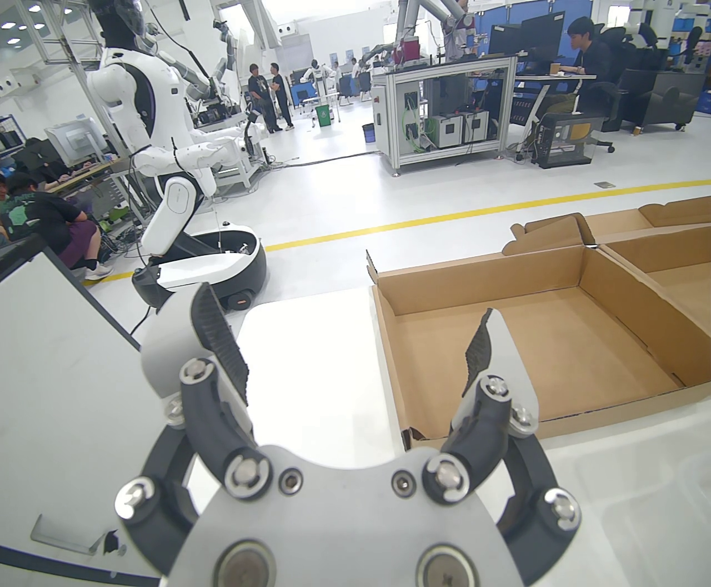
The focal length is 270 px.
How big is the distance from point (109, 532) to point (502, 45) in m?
4.110

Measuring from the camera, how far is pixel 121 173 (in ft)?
10.259

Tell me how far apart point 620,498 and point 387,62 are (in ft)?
12.541

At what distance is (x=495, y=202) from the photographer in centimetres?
210.8

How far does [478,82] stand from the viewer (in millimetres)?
3139

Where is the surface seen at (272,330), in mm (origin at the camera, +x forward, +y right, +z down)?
(441, -123, 55)

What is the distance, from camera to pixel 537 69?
7.454 feet

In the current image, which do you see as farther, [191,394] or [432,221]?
[432,221]

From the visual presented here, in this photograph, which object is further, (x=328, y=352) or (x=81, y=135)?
(x=81, y=135)

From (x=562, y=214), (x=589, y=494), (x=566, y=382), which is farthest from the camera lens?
(x=562, y=214)

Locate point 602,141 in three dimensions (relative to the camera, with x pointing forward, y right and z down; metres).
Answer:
(2.773, 2.921, -1.775)

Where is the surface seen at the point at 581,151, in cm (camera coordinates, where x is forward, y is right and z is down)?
(237.5, 224.9, -139.4)

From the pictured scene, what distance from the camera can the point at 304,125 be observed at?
233.07 inches

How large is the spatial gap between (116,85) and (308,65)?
5941 mm

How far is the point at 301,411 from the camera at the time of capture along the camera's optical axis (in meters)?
0.330

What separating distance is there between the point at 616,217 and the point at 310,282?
56.88 inches

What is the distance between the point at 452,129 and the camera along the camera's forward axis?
2699mm

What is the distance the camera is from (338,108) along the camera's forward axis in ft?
19.672

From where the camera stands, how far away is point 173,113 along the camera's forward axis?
1.099m

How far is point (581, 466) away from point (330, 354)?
0.985 feet

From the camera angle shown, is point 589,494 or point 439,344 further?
point 439,344

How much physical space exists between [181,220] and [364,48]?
553.6cm

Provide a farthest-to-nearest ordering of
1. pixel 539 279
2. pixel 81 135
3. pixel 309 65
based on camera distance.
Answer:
1. pixel 309 65
2. pixel 81 135
3. pixel 539 279
